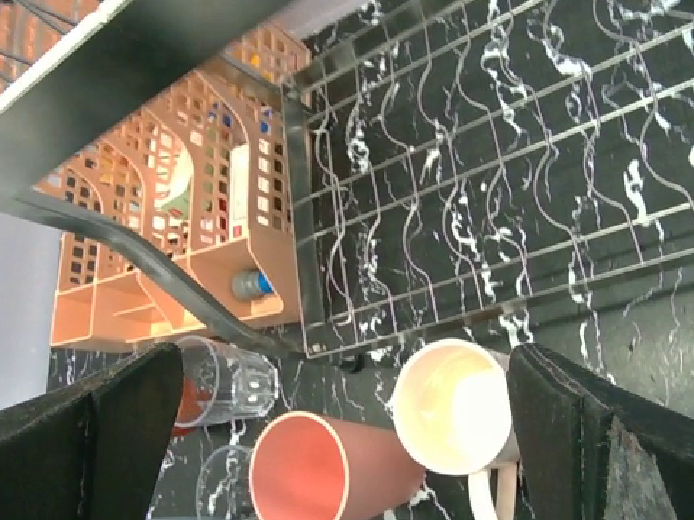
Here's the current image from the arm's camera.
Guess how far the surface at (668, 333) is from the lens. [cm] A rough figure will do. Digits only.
38

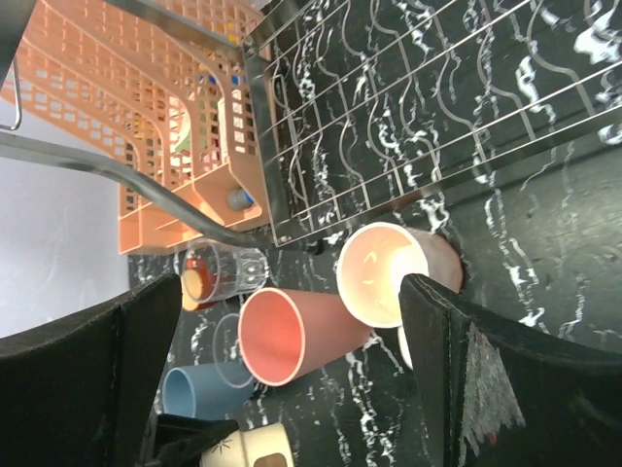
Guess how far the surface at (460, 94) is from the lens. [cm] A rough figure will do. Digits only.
38

